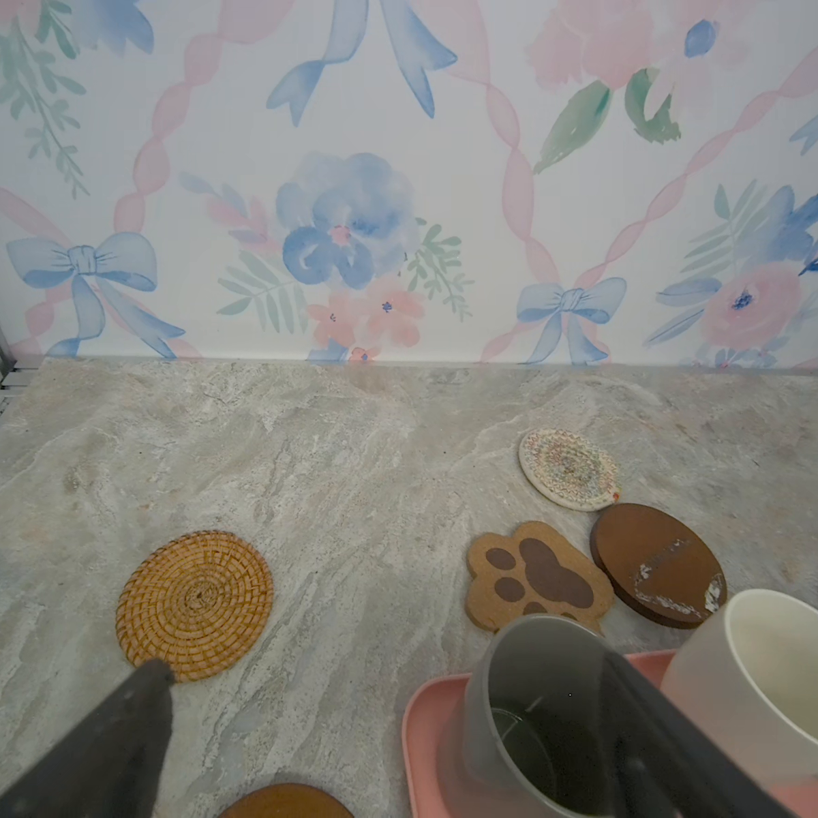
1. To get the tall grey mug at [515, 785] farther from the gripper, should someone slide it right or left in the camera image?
Right
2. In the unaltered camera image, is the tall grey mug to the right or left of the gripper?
Right
